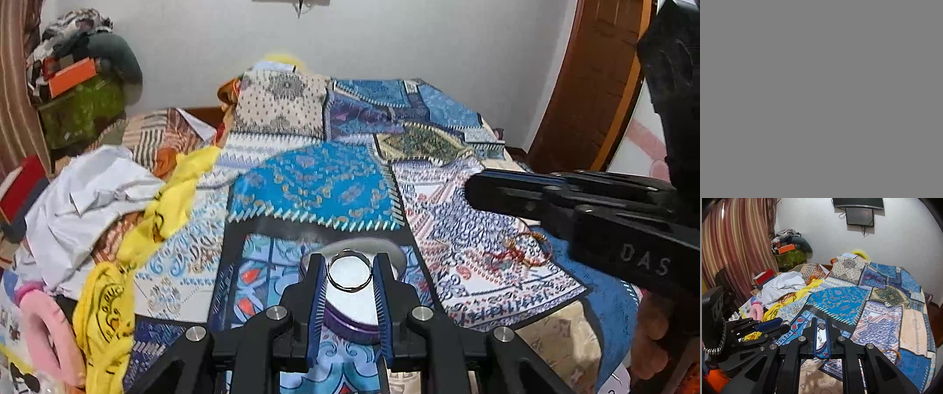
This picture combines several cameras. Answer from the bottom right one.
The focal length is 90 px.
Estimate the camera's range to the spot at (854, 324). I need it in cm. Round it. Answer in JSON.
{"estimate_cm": 29}
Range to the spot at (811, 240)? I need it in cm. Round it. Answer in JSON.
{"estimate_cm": 149}
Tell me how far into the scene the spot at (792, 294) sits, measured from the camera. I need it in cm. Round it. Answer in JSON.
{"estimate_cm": 70}
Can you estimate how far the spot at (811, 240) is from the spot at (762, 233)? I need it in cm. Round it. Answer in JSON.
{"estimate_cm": 100}
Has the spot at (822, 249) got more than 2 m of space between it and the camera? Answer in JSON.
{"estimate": false}
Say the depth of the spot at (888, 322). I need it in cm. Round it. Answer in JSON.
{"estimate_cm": 22}
